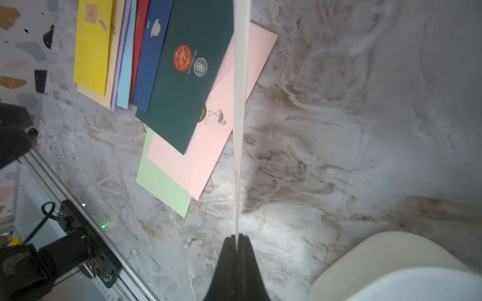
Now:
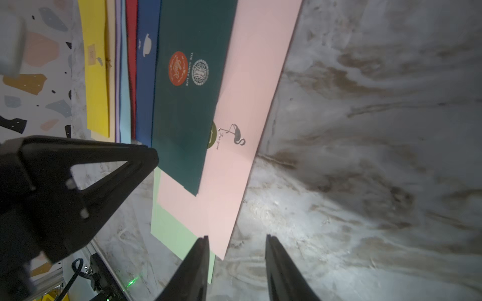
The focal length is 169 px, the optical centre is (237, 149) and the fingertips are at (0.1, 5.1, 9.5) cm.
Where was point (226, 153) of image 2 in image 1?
[211, 128]
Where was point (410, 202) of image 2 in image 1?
[305, 168]
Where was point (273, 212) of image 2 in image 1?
[236, 170]
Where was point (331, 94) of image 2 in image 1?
[279, 105]
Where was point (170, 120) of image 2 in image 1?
[169, 94]
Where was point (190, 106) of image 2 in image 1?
[188, 89]
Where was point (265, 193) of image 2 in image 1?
[233, 158]
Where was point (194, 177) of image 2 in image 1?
[184, 141]
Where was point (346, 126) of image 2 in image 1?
[283, 125]
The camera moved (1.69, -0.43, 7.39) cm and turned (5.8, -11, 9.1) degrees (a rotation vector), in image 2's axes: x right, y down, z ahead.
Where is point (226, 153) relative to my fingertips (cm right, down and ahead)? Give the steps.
Match in image 1: (211, 128)
Lens distortion: small, but non-square pixels can throw off triangulation
Estimated depth: about 15.6 cm
Right of the camera = (x - centre x) * depth / focal length = (226 - 237) * 15.6 / 169 = -1.0 cm
Down from the camera = (y - centre y) * depth / focal length = (153 - 149) * 15.6 / 169 = 0.4 cm
From the fingertips = (right, down, depth) - fingertips = (-1.0, 0.4, 15.6) - (0.1, 5.1, 9.5) = (-1.1, -4.7, 6.1) cm
If I closed now, would that point be between the fingertips? no
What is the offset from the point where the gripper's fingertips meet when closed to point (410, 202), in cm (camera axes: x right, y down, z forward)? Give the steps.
Match in image 1: (305, 168)
Lens distortion: small
Without the rotation = (305, 168) rotated by (-5.8, 11, -9.1) degrees = (352, 173)
Disparity in x = 352 - 410 = -58 px
Pixels from centre = 352 - 237 = 115 px
Depth = (focal length * move right - pixels from centre * move ahead) / disparity = (169 * 1.69 - 115 * 7.39) / (-58) = (285.61 - 849.85) / (-58) = -564.24 / (-58) = 9.7 cm
Right of the camera: about 10.0 cm
Down from the camera: about 2.8 cm
From the fingertips = (right, down, depth) - fingertips = (10.0, 2.8, 9.7) - (0.1, 5.1, 9.5) = (9.9, -2.3, 0.2) cm
If I closed now, would that point be between the fingertips? no
